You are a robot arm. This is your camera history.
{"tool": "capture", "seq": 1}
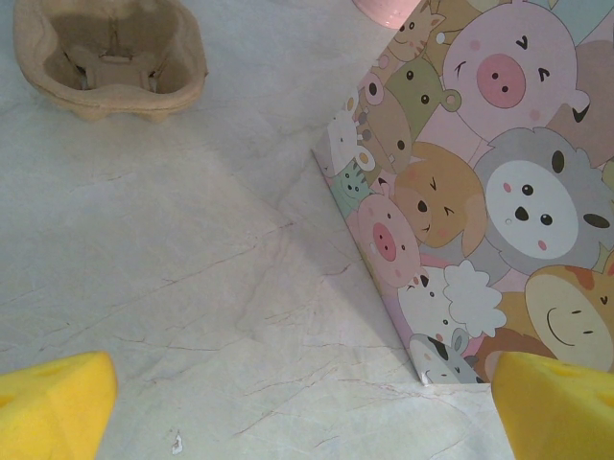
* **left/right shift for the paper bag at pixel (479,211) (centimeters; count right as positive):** 9.4
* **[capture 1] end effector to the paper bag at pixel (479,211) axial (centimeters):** 11.5
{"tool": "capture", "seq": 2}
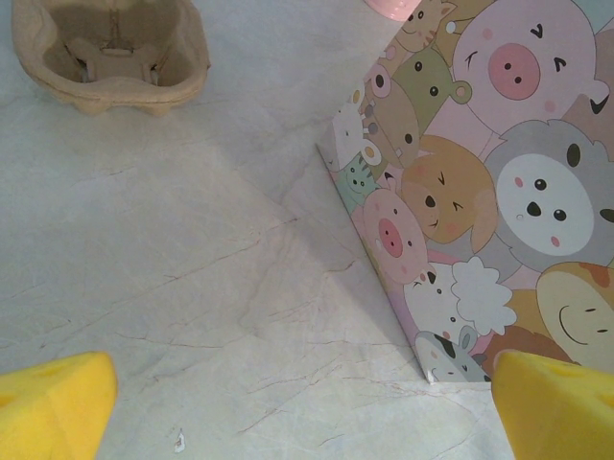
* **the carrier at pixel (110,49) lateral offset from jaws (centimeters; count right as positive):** -13.5
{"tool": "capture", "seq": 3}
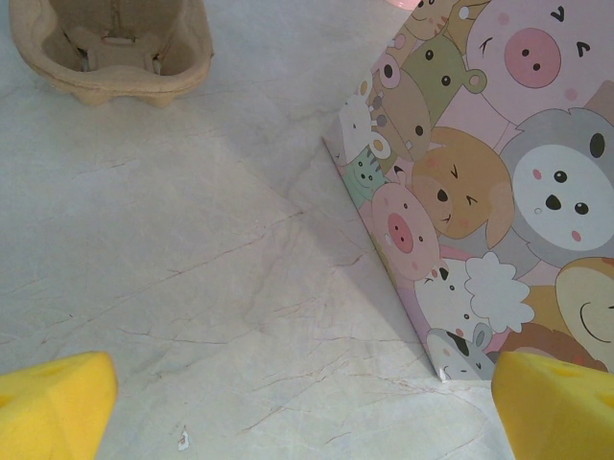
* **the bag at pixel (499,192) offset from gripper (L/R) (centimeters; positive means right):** 9.6
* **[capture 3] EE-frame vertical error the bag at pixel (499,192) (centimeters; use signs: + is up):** 0.9
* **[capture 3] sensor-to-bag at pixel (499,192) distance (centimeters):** 18.3
